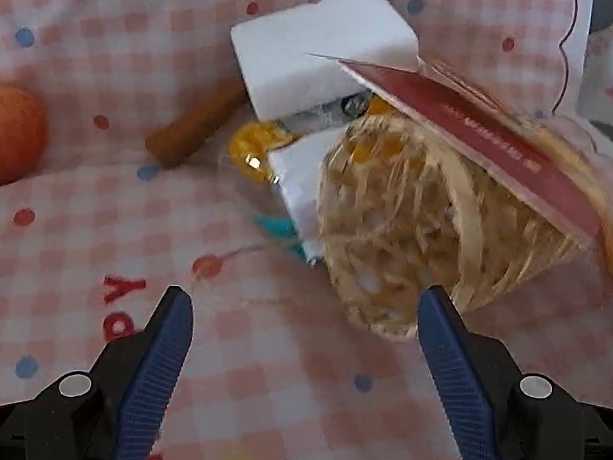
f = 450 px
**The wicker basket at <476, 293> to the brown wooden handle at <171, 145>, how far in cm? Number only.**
20.2

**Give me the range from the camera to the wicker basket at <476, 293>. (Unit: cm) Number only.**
14.7

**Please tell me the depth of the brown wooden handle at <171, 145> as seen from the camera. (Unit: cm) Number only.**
27.5

